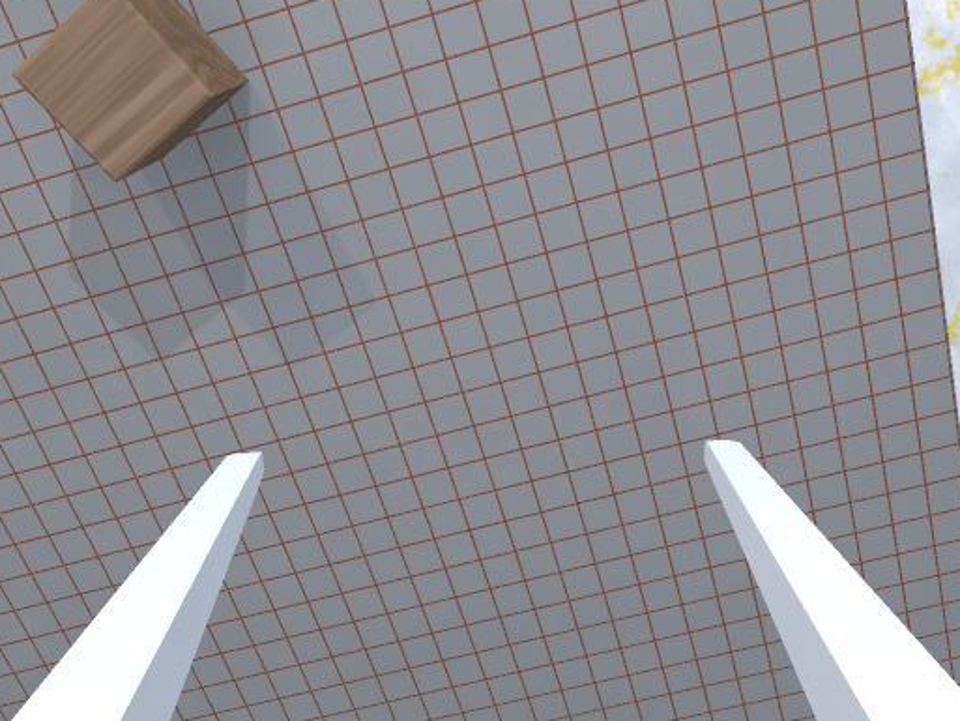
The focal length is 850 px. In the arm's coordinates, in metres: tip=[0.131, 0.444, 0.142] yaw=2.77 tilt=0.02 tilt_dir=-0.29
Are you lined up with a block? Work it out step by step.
Block: pixel (130, 75)
Where the gripper would land: (485, 254)
Offset right in the image ≈ -0.096 m
Offset up in the image ≈ 0.065 m
Image right, in the arm's axes = (cos(yaw), sin(yaw)) = (cos(2.77), sin(2.77)) = (-0.932, 0.363)
Image up, in the arm's axes = (-sin(yaw), cos(yaw)) = (-0.363, -0.932)
Move = offset right · image right + offset up · image up = -0.096 · (-0.932, 0.363) + 0.065 · (-0.363, -0.932) = (0.066, -0.095) m
Goal = tip + move = (0.131, 0.444) + (0.066, -0.095) = (0.197, 0.349) m
Length of the move = √(0.066² + (-0.095)²) = 0.116 m
Lined up (within 0.02 m)? 0.116 ≥ 0.02, so no
